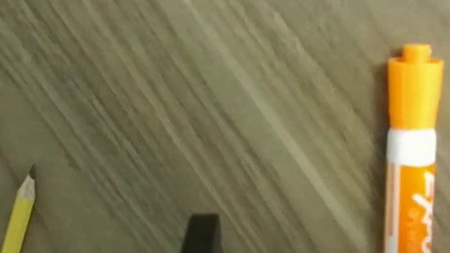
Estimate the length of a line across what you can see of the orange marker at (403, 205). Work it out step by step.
True span: about 1.7 cm
Edge pixels: (385, 204), (431, 207)
Span in pixels = sqrt((431 - 385)^2 + (207 - 204)^2) = 46 px
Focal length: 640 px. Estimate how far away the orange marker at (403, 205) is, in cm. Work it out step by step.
Depth = focal length * true span / span in pixels = 640 * 1.7 / 46 = 23.7 cm
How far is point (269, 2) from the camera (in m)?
0.227
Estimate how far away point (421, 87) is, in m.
0.219
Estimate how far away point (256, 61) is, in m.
0.233
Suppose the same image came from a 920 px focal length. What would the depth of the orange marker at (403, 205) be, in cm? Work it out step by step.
Depth = focal length * true span / span in pixels = 920 * 1.7 / 46 = 34.0 cm
